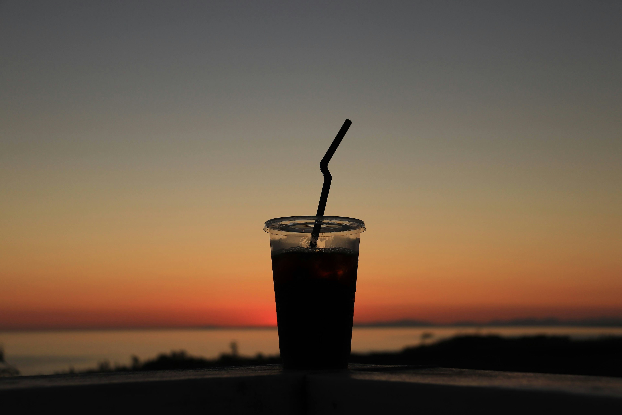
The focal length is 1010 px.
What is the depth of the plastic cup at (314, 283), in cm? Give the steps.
Opposite edges: (314, 215), (314, 369)
Physical span ~ 14.4 cm
Span in the image = 369 - 215 = 154 px
Distance from the camera = focal length * physical span / span in the image = 1010 * 14.4 / 154 = 94.4 cm
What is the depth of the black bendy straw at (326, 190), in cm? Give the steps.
Opposite edges: (346, 119), (309, 245)
Physical span ~ 12.7 cm
Span in the image = sqrt((346 - 309)**2 + (245 - 119)**2) = 131 px
Distance from the camera = focal length * physical span / span in the image = 1010 * 12.7 / 131 = 97.9 cm
